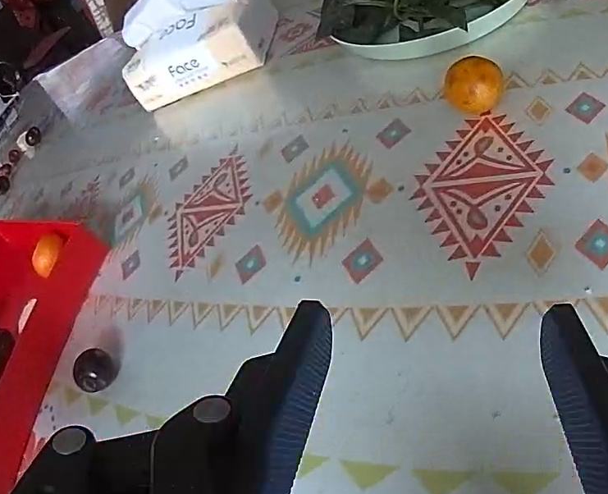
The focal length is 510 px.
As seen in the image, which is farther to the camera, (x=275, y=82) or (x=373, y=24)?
(x=275, y=82)

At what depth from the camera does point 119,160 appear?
0.465 metres

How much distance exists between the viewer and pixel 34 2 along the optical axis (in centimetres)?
306.6

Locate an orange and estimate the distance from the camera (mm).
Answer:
(474, 84), 248 mm

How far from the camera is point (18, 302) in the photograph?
41.2cm

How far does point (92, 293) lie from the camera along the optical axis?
14.11 inches

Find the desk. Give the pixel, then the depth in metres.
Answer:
(359, 142), 0.305 metres

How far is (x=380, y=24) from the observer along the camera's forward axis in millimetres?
337

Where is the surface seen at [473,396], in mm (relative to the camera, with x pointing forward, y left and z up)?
(184, -64, -60)

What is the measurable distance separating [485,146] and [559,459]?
6.57 inches

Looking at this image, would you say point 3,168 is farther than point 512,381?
Yes

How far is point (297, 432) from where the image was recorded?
9.3cm

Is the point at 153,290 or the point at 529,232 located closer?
the point at 529,232

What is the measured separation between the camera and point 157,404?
26.6cm

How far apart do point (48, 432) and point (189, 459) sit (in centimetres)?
29.5

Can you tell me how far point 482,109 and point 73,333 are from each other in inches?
12.50

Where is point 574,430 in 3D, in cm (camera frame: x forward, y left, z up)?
(8.4, -5.0, -3.8)

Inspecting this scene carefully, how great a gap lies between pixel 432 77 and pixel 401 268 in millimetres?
146

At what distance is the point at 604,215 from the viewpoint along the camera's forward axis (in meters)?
0.194
